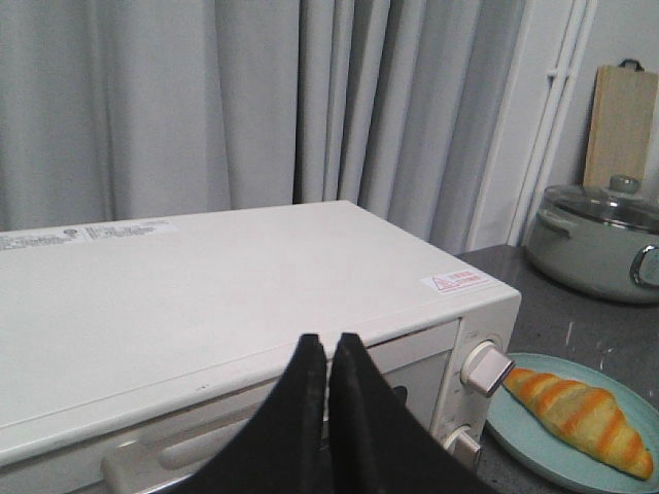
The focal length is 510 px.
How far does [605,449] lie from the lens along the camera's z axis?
47.3cm

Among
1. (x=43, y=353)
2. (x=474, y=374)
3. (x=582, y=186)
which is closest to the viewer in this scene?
(x=43, y=353)

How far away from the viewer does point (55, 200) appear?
50.6 cm

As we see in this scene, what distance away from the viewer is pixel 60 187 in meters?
0.506

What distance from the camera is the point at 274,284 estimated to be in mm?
320

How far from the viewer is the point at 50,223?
1.673 feet

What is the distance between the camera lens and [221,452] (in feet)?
0.225

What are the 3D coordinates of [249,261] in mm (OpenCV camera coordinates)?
(-55, 24, 345)

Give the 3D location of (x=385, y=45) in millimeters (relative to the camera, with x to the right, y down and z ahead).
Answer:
(79, -257, 725)

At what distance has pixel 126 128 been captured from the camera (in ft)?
1.737

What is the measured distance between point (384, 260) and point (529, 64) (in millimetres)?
683

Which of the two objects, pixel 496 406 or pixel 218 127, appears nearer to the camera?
pixel 496 406

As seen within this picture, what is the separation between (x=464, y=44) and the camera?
76.6 centimetres

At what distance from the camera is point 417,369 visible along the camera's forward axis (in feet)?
1.042

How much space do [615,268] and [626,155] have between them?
487 millimetres

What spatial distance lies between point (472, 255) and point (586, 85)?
1.433 ft

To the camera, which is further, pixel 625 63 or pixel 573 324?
pixel 625 63

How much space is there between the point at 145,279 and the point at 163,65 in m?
0.292

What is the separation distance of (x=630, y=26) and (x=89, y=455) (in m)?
1.205

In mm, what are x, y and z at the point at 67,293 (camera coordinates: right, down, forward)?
(-143, 37, 278)

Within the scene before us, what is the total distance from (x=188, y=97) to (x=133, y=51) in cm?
6.6

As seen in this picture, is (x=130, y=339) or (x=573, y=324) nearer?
(x=130, y=339)

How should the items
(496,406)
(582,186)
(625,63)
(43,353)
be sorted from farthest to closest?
(625,63), (582,186), (496,406), (43,353)
